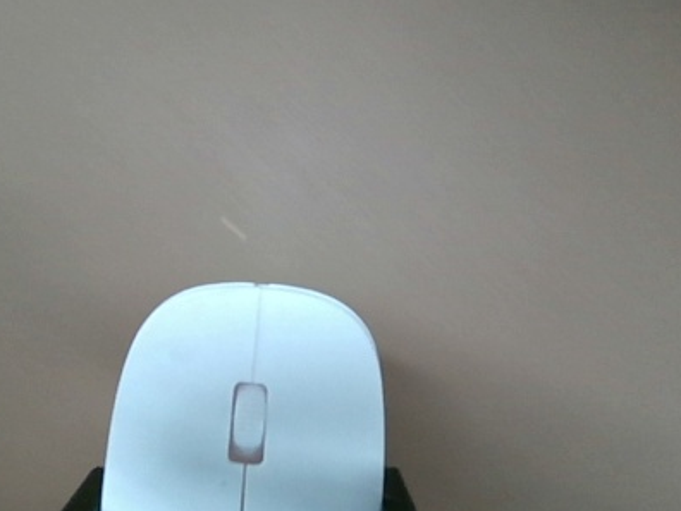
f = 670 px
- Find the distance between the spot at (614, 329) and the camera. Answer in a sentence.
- I'd say 28.6 centimeters.
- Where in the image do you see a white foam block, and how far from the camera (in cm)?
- I can't spot any white foam block.
